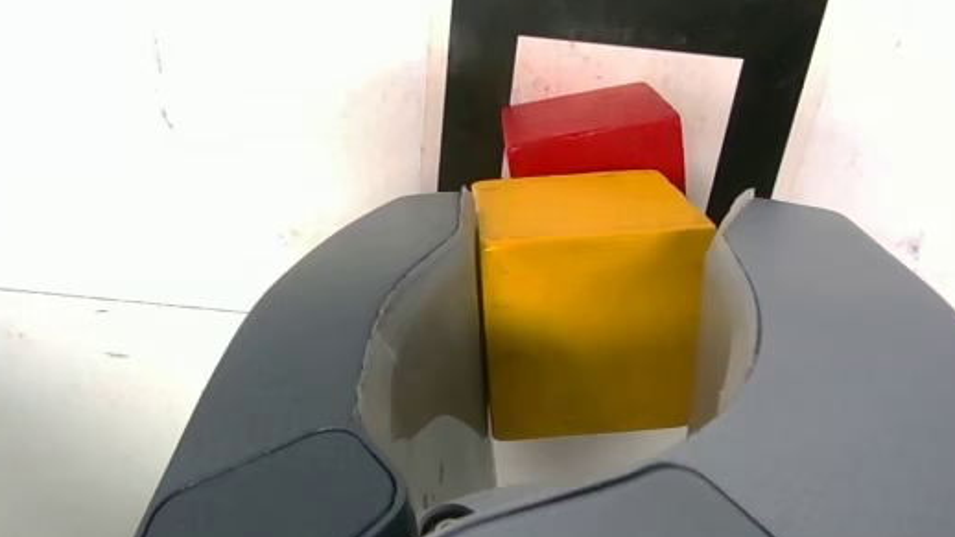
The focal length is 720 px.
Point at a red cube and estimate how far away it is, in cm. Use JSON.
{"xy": [594, 131], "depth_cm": 16.2}
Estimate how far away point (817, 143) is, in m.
0.202
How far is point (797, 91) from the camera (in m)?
0.196
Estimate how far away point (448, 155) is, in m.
0.205
